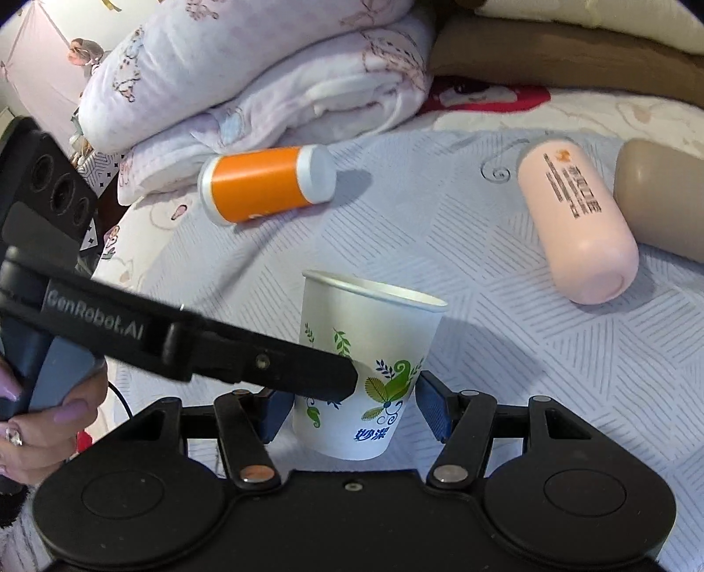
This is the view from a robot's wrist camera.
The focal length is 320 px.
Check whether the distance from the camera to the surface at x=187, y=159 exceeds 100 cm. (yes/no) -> no
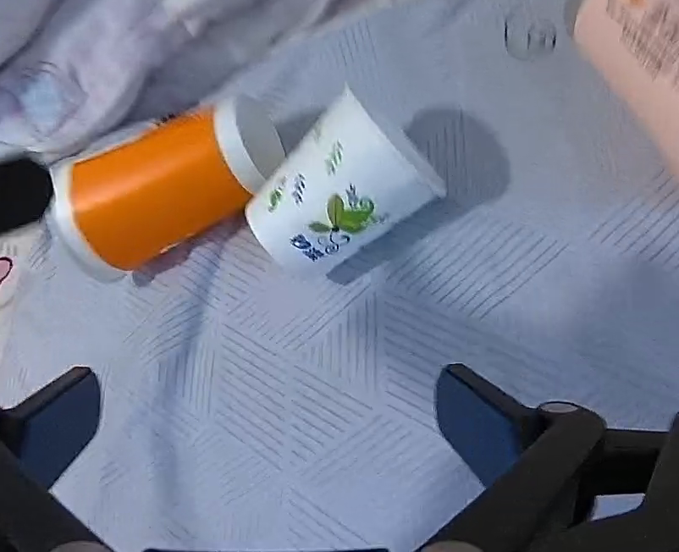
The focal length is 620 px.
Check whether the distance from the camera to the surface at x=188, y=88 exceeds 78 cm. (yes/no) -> no
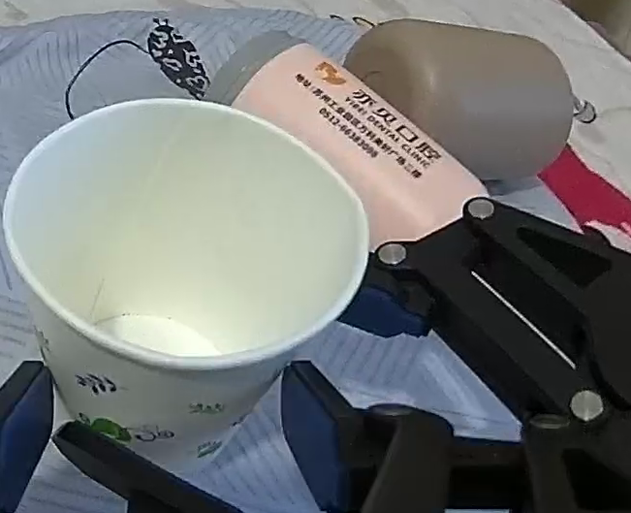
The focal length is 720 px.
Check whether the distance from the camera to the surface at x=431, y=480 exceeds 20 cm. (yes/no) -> no
